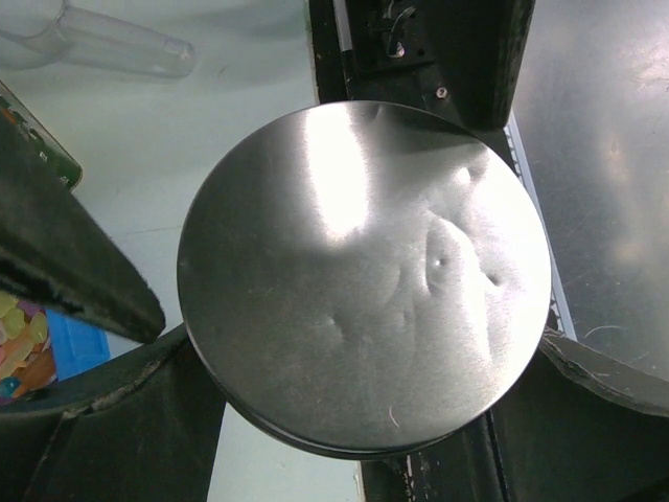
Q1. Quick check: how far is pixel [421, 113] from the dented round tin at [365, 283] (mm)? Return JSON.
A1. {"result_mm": 47}

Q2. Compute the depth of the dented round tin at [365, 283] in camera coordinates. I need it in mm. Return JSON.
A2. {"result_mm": 94}

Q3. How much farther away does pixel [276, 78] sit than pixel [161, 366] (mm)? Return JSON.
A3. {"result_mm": 309}

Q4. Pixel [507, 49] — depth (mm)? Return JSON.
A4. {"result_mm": 89}

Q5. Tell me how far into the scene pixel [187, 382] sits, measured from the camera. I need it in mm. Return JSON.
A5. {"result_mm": 96}

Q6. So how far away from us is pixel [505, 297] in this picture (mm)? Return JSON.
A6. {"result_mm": 92}

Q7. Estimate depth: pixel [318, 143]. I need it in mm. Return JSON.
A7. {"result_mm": 107}

